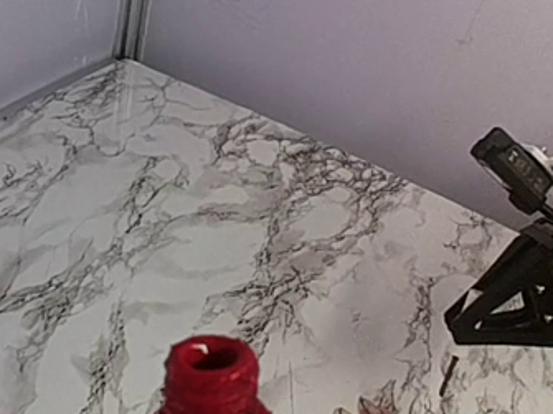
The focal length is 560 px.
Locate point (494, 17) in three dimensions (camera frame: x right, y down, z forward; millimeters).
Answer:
(258, -214, 592)

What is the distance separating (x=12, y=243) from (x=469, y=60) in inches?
21.17

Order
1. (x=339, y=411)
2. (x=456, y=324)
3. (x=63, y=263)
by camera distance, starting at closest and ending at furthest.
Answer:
(x=456, y=324) → (x=339, y=411) → (x=63, y=263)

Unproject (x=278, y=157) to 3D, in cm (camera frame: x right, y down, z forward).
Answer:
(0.2, -5.7, 64.4)

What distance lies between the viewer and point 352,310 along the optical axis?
0.483 m

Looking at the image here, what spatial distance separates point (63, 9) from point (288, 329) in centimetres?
48.4

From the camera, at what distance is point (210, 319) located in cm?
43.7

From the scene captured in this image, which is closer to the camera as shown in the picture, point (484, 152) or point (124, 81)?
point (484, 152)

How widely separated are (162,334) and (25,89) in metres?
0.394

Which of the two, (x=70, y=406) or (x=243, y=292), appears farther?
(x=243, y=292)

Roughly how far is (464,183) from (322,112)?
0.697 ft

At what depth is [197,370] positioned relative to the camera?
7.0cm

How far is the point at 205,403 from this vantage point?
0.069 metres

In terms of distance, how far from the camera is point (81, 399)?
13.82 inches

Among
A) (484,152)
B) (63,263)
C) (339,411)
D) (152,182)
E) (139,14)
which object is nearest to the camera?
(484,152)

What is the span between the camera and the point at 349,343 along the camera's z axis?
0.452 metres

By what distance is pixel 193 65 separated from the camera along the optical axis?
2.564 feet

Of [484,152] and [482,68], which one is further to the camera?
[482,68]

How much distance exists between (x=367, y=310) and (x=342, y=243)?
0.286 ft

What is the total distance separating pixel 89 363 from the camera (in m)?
0.375

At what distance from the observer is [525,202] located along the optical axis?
321 mm

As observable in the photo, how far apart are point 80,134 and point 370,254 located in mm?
337

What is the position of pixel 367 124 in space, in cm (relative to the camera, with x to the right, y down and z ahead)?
(12.0, -10.7, 72.4)
